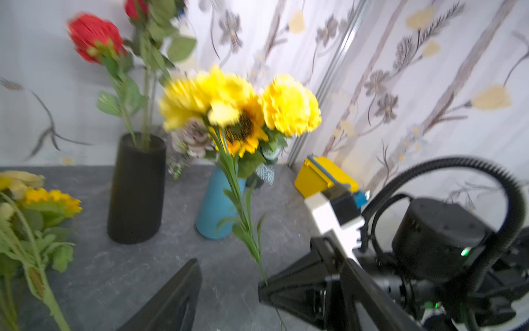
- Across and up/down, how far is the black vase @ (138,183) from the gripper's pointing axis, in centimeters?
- 22.9 cm to the left and 8.8 cm down
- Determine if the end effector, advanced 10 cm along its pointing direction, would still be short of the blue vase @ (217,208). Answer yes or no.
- yes
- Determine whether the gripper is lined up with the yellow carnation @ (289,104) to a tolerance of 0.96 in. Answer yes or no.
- no
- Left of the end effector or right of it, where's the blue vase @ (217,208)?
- left
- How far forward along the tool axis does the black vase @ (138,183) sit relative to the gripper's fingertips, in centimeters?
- 21.4 cm
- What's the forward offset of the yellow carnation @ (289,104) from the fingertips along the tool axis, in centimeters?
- 16.2 cm
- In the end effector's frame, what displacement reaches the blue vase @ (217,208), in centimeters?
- 11.7 cm to the left, 19.0 cm down and 27.3 cm forward
